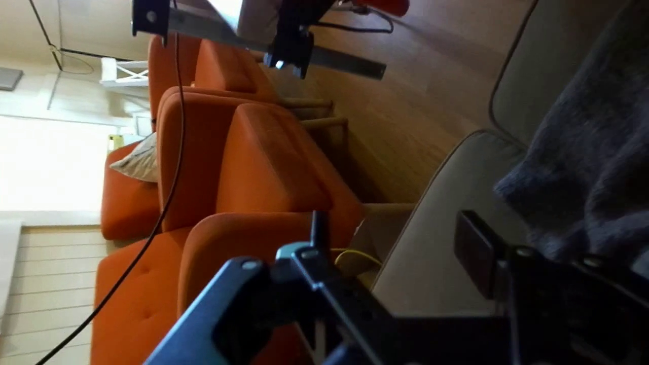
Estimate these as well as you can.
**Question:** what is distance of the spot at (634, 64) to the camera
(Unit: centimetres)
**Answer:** Approximately 30.1 cm.

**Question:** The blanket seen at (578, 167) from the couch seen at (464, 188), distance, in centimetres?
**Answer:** It's about 13.5 cm.

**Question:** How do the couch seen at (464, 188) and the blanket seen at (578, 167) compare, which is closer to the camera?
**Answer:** Going with the blanket.

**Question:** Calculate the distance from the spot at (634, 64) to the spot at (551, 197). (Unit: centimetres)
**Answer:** ~13.4 cm

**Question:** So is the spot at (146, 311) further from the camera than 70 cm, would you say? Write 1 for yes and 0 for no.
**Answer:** 1

